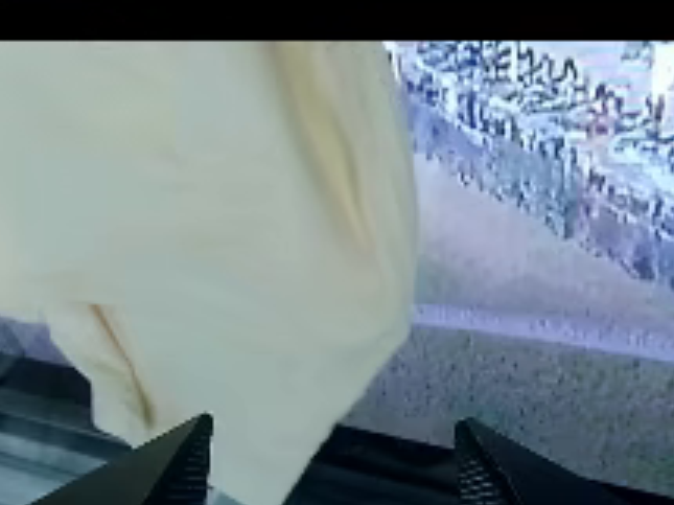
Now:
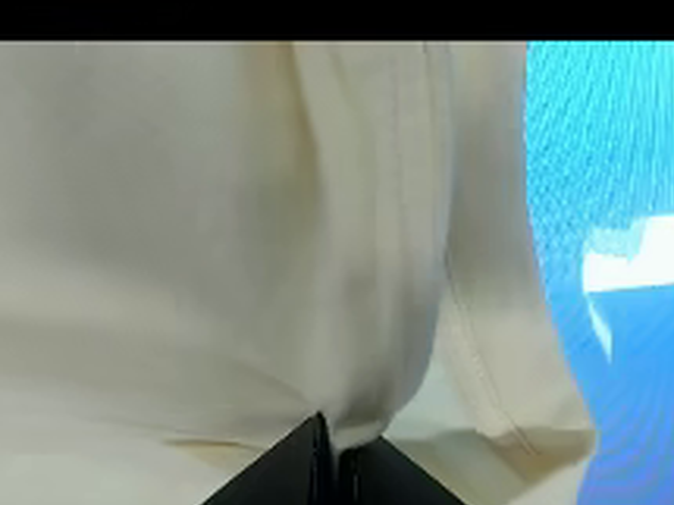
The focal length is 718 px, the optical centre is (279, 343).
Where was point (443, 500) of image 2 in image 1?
on the gripper
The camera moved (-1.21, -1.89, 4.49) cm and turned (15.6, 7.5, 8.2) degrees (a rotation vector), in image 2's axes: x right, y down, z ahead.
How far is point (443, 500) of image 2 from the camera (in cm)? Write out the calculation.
Same point in image 1: it moves with the camera, so can't triangulate
Depth: about 12.6 cm
